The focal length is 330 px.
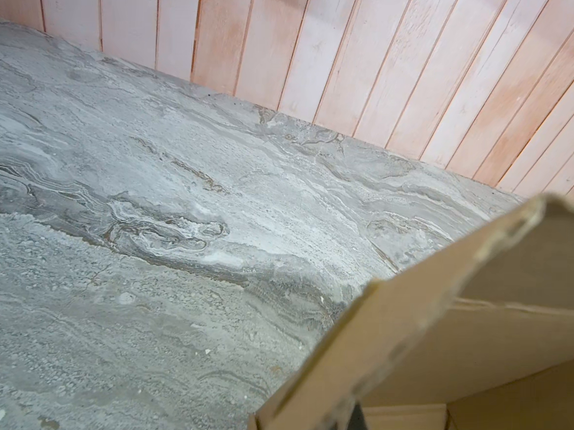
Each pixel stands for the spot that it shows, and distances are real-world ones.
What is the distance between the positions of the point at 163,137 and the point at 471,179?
574 millimetres

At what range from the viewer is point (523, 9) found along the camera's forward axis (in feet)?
1.582

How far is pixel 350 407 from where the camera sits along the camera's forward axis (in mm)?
63

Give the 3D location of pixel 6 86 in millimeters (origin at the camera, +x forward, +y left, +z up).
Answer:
(405, 289, 125)

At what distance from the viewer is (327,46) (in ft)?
1.710

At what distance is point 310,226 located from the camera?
1.260 feet

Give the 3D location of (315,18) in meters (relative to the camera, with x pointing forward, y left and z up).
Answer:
(0.500, -0.046, 0.272)

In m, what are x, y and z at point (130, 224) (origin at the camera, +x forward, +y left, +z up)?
(0.316, 0.134, -0.008)

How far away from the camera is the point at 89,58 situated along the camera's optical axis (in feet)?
1.653

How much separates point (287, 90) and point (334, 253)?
30.9 centimetres

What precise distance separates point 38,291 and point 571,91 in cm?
80.3

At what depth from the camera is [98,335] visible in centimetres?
24.0

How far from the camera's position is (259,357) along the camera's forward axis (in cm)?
25.5

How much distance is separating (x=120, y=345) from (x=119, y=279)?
0.172 ft

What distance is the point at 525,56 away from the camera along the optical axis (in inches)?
20.48

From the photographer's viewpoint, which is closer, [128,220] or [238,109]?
[128,220]

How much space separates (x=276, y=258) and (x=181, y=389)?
0.138 m

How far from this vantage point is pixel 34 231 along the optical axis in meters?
0.286

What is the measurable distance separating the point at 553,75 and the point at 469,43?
0.594 ft

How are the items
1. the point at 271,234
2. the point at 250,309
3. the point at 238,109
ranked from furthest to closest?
the point at 238,109
the point at 271,234
the point at 250,309

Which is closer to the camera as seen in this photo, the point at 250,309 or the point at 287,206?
the point at 250,309

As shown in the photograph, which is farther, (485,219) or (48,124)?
(485,219)

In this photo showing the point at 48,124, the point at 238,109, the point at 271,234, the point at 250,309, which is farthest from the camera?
the point at 238,109
